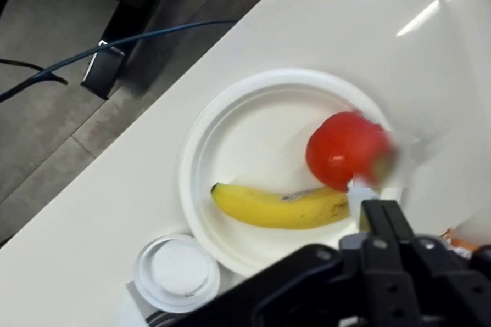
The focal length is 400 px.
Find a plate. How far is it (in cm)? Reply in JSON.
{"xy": [254, 127], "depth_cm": 40.8}
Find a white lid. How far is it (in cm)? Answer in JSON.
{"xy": [176, 271], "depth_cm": 45.3}
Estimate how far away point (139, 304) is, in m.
0.465
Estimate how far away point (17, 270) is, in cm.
44.8
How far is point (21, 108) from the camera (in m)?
1.269
